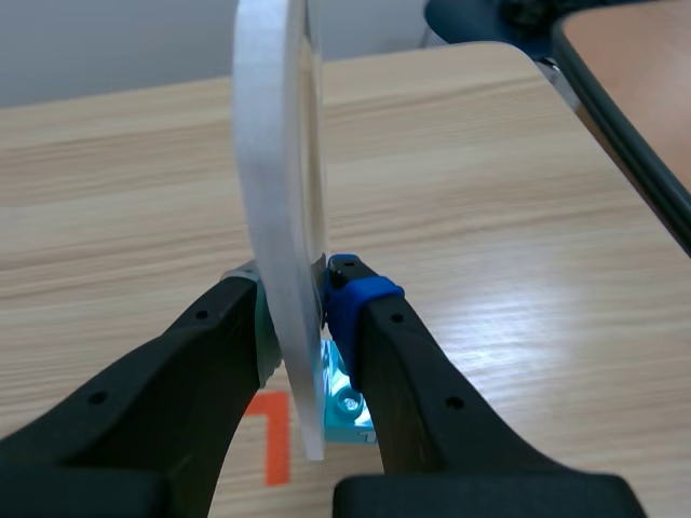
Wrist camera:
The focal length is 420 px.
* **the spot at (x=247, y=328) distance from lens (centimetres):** 10
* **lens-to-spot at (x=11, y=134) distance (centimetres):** 35
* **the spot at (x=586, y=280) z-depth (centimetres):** 24
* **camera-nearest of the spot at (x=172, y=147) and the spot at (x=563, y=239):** spot at (x=563, y=239)
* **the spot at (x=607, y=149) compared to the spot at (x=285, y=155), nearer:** spot at (x=285, y=155)
